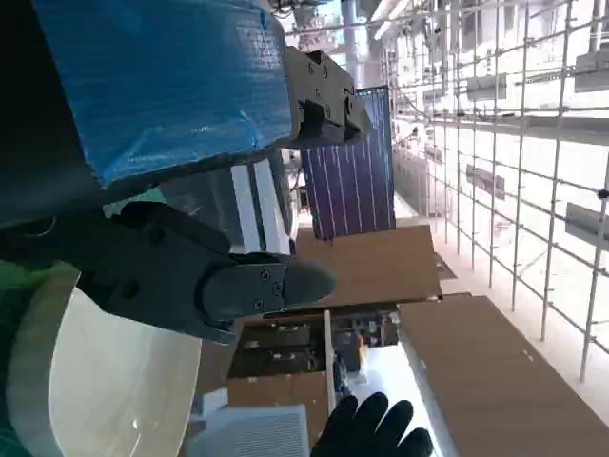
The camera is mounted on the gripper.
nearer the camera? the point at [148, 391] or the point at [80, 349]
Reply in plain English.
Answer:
Pretty sure it's the point at [80, 349].
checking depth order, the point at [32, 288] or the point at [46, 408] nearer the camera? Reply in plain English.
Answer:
The point at [46, 408] is nearer.
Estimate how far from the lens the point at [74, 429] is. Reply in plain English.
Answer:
Around 0.304 m.
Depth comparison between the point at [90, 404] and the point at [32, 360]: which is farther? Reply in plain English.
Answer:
My answer is the point at [90, 404].
